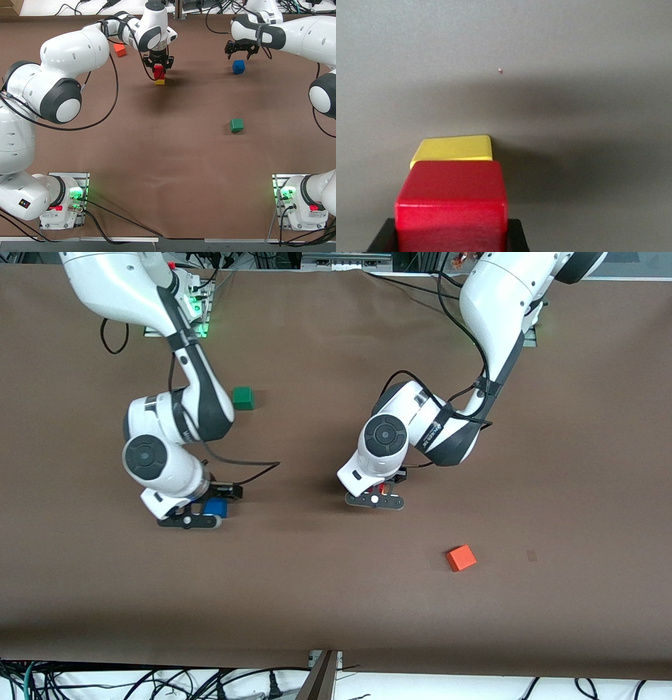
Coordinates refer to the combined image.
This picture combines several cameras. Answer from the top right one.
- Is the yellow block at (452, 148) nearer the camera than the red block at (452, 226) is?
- No.
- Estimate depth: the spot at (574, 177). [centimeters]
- 24.6 cm.
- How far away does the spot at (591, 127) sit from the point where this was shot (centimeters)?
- 23.6 cm.
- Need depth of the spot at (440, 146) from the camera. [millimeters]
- 212 mm.
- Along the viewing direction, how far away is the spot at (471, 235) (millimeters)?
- 143 mm.
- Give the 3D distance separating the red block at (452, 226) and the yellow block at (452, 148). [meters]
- 0.073 m.
